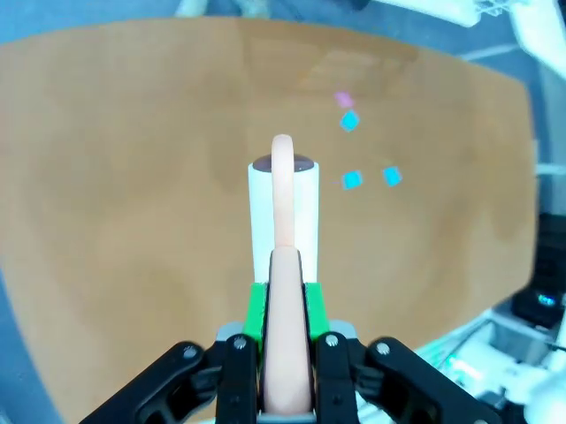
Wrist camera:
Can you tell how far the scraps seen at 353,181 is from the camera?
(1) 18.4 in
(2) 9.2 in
1
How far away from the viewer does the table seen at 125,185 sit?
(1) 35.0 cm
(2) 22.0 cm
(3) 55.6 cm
1
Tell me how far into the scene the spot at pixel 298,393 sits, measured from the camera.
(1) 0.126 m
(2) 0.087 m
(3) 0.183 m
2
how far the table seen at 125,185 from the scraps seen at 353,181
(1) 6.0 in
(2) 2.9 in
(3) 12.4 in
3
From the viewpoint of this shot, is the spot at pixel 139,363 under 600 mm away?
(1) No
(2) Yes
2
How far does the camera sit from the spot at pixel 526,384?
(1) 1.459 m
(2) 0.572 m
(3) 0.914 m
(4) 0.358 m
2
